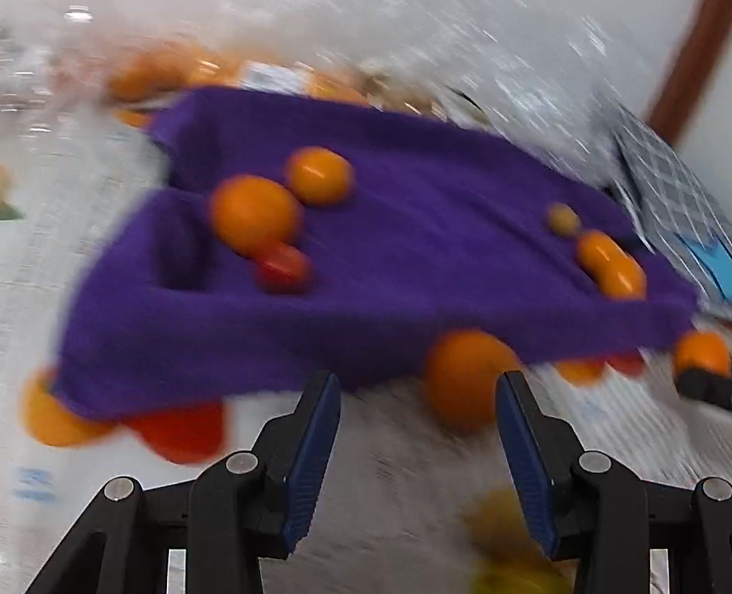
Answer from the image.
Depth estimate for the loose orange at x=467, y=381, please. I need it in cm. Number only. Answer: 15.1
Is it the small red fruit at x=284, y=266 or the purple towel at x=425, y=242 that's farther from the camera? Answer: purple towel
what is distance of pixel x=219, y=583 to the camera
I need it in cm. Number only. Answer: 5.1
Using depth, how far is the purple towel at x=425, y=242 from pixel x=219, y=583 (cm)? Number only. Answer: 22.2
Let me know the depth of pixel x=632, y=302. I need it in cm. Number only. Answer: 20.9
Pixel x=224, y=112 is how far from the camera (cm)? Number only. Answer: 26.3
is pixel x=76, y=294 behind pixel x=213, y=264 depth-wise Answer: No.
Distance of pixel x=90, y=325 from camera < 7.1 centimeters? Answer: No.
